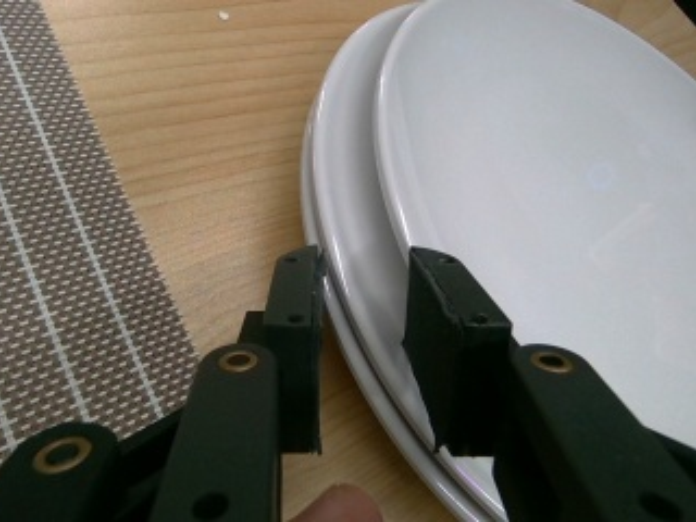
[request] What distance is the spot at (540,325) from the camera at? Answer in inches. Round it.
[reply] 5
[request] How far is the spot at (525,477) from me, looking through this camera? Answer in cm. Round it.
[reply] 6
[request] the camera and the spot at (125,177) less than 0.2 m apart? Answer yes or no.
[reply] yes
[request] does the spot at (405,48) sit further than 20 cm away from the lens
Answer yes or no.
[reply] no
